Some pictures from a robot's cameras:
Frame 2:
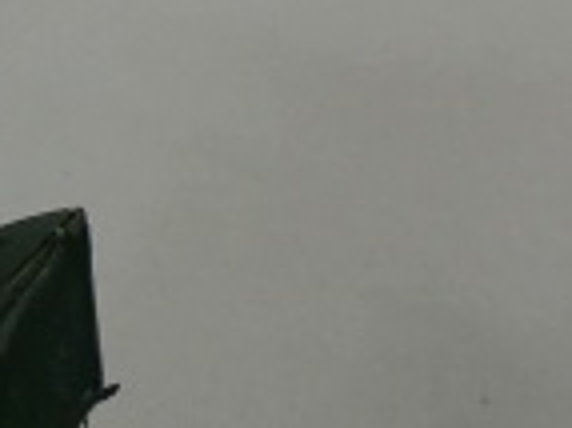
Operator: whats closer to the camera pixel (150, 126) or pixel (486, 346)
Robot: pixel (486, 346)
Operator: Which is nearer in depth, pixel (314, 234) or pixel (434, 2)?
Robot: Pixel (314, 234) is nearer the lens.
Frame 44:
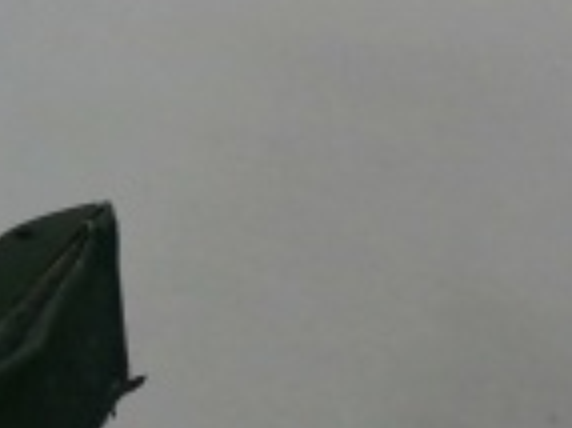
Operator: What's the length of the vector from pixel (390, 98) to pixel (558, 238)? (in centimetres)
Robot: They're about 4.8 centimeters apart.
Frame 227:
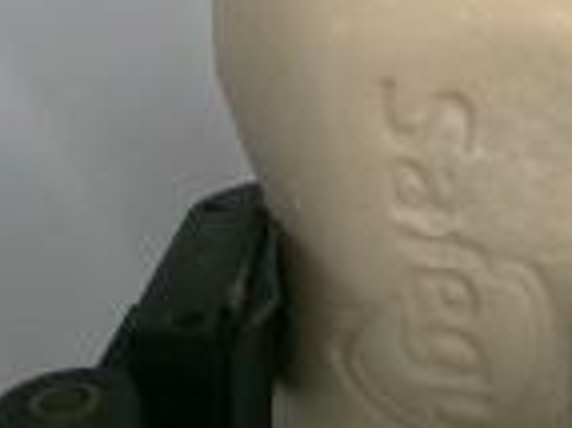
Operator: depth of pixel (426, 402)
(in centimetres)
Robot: About 8.6 centimeters.
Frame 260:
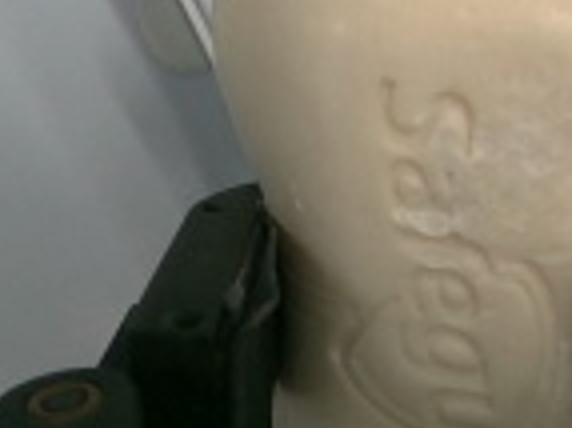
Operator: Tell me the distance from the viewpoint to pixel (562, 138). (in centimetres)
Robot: I'd estimate 7.6 centimeters.
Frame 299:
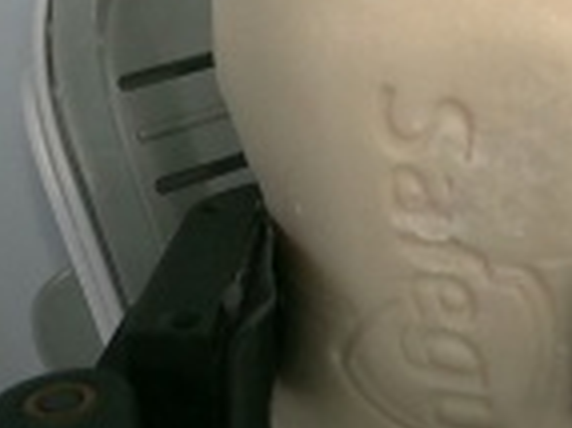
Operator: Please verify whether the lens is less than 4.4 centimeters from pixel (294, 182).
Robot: No
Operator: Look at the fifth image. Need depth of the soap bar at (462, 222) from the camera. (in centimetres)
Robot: The camera is 7.9 centimeters from the soap bar at (462, 222).
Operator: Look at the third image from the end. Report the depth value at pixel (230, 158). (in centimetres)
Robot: Approximately 20.2 centimeters.
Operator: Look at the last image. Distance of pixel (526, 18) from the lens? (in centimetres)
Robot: It's about 7.2 centimeters away.
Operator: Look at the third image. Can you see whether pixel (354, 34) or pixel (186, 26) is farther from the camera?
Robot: It's pixel (186, 26).
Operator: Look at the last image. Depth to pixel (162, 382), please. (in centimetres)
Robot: 7.3 centimeters.
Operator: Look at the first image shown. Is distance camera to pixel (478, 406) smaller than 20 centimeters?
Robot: Yes
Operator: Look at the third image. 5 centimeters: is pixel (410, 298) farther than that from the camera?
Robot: Yes
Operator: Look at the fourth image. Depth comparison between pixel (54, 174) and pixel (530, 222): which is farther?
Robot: It would be pixel (54, 174).
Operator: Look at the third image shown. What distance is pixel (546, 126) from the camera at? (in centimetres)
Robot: About 7.6 centimeters.
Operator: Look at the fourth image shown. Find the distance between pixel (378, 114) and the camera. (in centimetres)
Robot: 7.8 centimeters.
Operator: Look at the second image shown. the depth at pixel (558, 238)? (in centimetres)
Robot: 16.6 centimeters.
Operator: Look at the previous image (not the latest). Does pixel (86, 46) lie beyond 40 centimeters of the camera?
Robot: No
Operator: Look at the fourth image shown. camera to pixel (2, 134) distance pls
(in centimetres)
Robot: Estimated at 20.4 centimeters.
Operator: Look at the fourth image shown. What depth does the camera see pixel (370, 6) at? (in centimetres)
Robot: It's roughly 7.5 centimeters from the lens.
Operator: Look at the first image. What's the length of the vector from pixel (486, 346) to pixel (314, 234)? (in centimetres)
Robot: Best guess: 3.8 centimeters.
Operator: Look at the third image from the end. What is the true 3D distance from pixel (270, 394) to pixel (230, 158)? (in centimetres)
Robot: Roughly 11.9 centimeters in a straight line.
